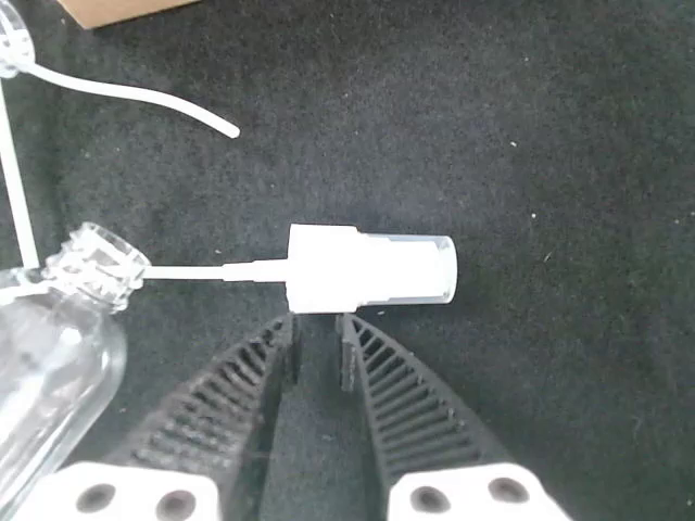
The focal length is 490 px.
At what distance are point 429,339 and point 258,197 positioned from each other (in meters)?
0.060

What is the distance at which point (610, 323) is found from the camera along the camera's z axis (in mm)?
133

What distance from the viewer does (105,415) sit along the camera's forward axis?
0.134m

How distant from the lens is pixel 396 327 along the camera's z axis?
0.437 feet

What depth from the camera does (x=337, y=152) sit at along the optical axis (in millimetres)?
135

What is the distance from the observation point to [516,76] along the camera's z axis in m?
0.136

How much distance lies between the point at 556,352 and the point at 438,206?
0.050m

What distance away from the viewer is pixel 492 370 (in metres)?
0.133

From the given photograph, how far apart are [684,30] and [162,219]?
0.504 feet

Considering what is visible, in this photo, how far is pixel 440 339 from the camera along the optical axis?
133 mm

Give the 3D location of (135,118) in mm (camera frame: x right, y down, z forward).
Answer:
(-56, -37, 136)

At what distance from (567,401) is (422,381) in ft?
0.186

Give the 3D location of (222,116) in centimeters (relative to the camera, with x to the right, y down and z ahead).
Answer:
(-3.2, -3.8, 13.6)

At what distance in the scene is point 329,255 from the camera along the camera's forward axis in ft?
0.387

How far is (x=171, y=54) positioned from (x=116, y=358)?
0.084 metres

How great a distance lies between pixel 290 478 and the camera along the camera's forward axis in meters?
0.132

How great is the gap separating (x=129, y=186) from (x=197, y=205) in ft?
0.063

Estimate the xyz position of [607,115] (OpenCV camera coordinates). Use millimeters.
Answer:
(73, -38, 135)
